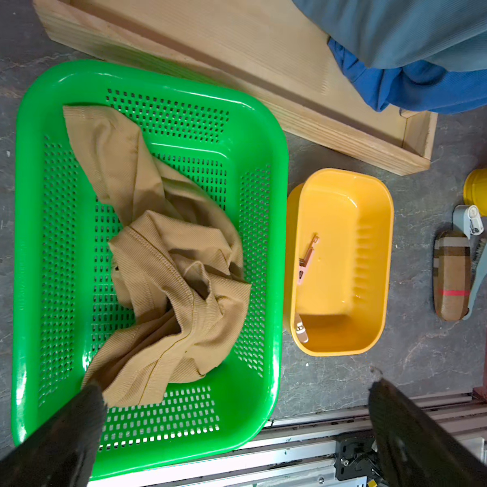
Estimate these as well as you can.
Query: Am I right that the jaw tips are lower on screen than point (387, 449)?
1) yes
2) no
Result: 2
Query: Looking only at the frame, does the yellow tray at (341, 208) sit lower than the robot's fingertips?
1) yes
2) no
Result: 2
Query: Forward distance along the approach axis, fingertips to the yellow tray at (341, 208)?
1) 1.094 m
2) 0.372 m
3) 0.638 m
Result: 2
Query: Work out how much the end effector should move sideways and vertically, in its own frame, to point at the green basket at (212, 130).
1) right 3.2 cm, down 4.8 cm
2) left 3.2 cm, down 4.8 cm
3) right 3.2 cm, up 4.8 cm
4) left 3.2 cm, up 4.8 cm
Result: 4
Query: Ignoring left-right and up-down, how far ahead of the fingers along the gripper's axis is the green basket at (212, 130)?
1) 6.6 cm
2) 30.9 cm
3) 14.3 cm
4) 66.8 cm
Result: 2
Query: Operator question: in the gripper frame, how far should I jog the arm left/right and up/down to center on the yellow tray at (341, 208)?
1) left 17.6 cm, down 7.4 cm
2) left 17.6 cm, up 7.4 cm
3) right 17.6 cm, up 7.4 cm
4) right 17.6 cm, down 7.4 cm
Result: 4
